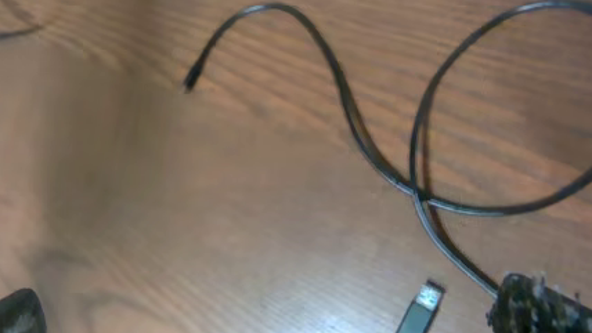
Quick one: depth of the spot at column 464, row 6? 0.310 m
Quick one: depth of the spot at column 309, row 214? 0.325 m
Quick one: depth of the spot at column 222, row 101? 0.377 m
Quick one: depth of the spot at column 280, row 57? 0.361 m
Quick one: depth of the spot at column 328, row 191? 0.322 m
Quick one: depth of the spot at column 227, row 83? 0.378 m
